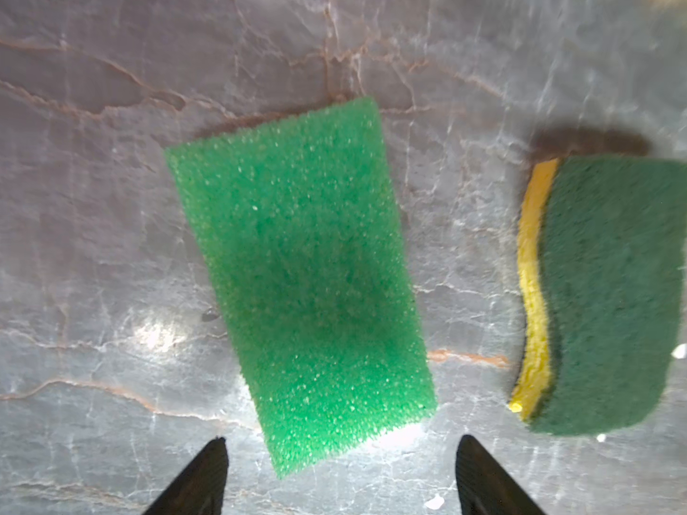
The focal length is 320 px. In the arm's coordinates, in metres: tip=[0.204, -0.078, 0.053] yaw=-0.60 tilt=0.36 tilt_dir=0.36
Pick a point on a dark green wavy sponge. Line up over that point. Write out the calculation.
Dark green wavy sponge: at (286, 188)
Where the gripper would land: (330, 412)
Gap right in the image ≈ -0.013 m
Gap up in the image ≈ 0.074 m
Image right, in the arm's axes = (cos(yaw), sin(yaw)) = (cos(-0.60), sin(-0.60)) = (0.825, -0.565)
Image up, in the arm's axes = (-sin(yaw), cos(yaw)) = (0.565, 0.825)
Move = gap right × image right + gap up × image up = -0.013 × (0.825, -0.565) + 0.074 × (0.565, 0.825) = (0.031, 0.068) m
New position = tip + move = (0.204, -0.078) + (0.031, 0.068) = (0.235, -0.010) m
Length of the move = √(0.031² + 0.068²) = 0.075 m
Lined up before moving (within 0.02 m)? 0.075 ≥ 0.02, so no
